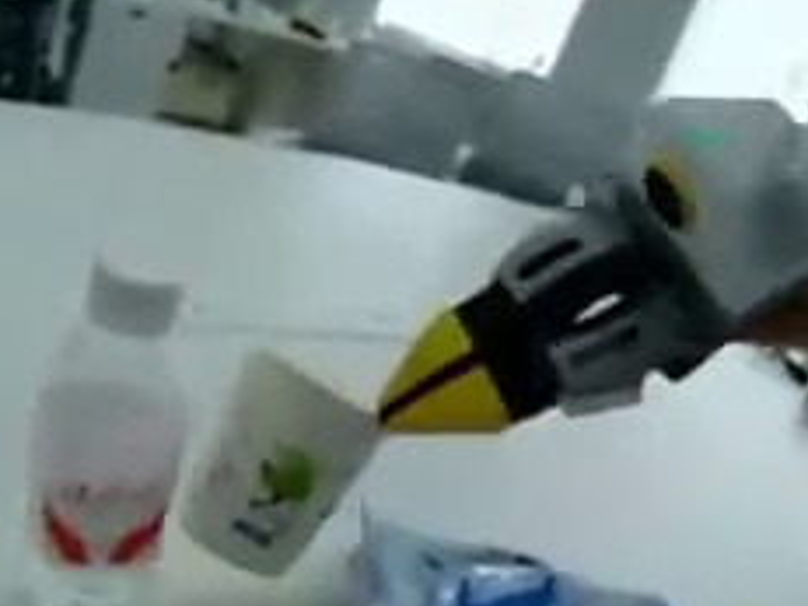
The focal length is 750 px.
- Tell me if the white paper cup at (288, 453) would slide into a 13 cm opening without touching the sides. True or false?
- true
